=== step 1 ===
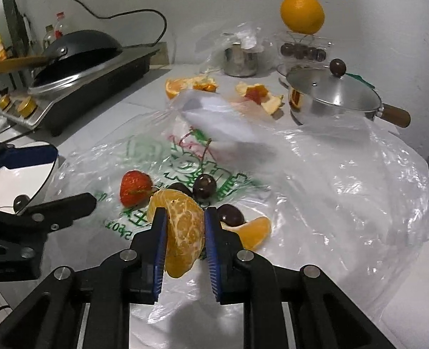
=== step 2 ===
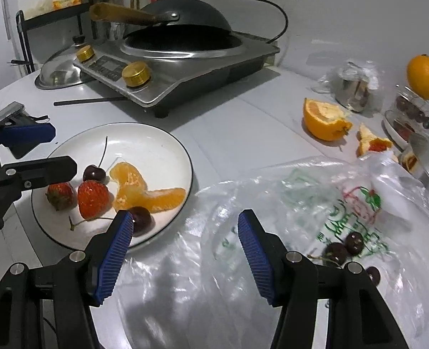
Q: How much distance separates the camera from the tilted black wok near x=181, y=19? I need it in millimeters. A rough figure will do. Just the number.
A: 390
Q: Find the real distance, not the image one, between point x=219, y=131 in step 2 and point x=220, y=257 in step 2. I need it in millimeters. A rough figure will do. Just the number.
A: 197
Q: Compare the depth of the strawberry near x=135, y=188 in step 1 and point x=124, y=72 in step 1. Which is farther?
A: point x=124, y=72 in step 1
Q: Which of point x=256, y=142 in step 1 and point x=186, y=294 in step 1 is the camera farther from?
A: point x=256, y=142 in step 1
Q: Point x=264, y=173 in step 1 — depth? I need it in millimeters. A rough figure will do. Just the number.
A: 222
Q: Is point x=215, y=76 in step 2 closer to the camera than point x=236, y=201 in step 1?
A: no
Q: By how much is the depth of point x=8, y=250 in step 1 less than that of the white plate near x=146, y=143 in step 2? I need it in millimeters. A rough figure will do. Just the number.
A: 207
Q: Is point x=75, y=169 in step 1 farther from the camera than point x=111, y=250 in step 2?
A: yes
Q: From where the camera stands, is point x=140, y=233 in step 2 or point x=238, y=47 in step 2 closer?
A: point x=140, y=233 in step 2
